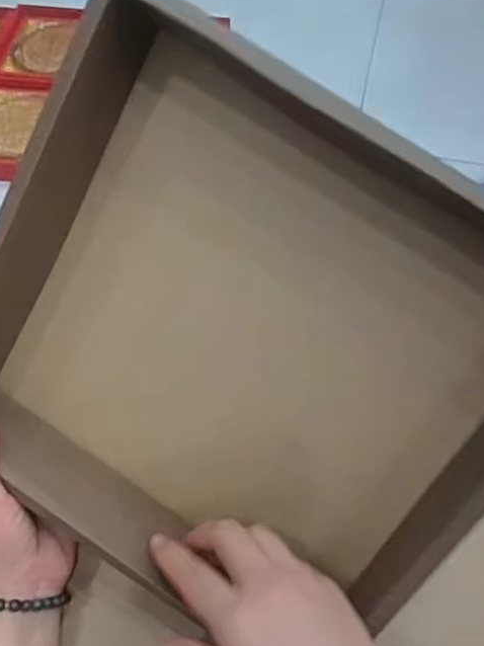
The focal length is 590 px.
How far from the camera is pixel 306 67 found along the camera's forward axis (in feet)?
5.500

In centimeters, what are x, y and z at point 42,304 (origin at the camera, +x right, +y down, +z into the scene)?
(-13.9, -1.1, 41.8)

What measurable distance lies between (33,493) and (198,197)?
22.5 cm

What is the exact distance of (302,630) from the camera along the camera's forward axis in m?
0.319

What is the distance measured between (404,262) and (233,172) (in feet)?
0.398

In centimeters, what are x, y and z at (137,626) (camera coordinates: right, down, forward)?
(-7.6, 22.3, 42.4)

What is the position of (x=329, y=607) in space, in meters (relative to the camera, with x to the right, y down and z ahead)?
(0.051, 0.166, 0.336)

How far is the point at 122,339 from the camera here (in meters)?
0.423

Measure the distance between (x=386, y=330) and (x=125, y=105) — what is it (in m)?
0.216

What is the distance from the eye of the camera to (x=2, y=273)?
361 millimetres

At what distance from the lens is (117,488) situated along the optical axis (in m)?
0.427

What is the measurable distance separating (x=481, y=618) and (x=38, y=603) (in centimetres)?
36.5

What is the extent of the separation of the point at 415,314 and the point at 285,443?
0.411ft

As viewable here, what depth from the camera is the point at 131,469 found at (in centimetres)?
42.8

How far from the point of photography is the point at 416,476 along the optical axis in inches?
14.92

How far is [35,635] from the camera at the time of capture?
15.22 inches

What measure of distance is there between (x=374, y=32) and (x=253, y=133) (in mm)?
1540

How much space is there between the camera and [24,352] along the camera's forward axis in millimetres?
429
